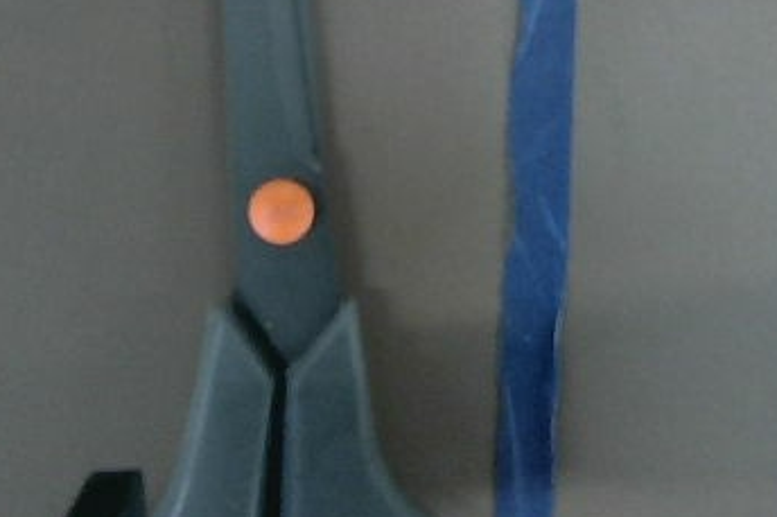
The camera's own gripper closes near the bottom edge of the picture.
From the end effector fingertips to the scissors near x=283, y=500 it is 1.1 inches.
